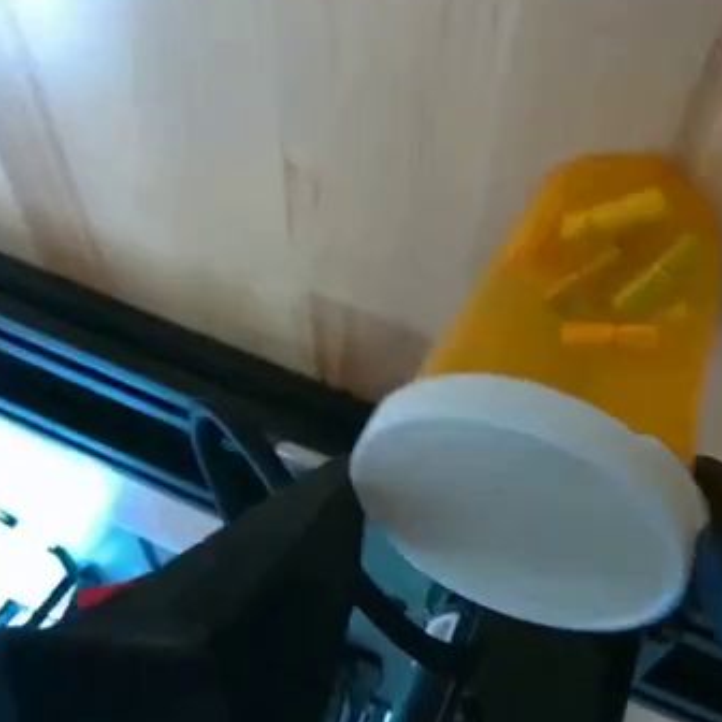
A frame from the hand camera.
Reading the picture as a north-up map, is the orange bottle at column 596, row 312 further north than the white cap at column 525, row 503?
Yes.

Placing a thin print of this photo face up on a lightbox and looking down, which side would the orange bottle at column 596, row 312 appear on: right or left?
Right.

